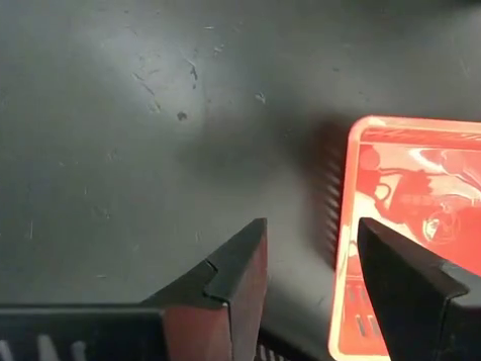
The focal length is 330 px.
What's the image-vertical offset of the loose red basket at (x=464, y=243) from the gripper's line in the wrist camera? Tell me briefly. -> Moving 2.1 inches down aligns it.
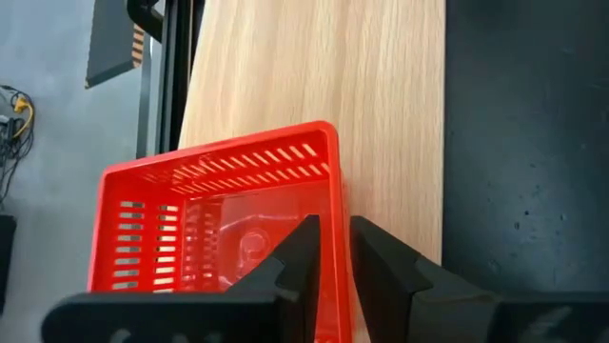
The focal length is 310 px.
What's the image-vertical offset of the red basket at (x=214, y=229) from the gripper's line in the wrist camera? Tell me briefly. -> Moving 2.0 inches down aligns it.
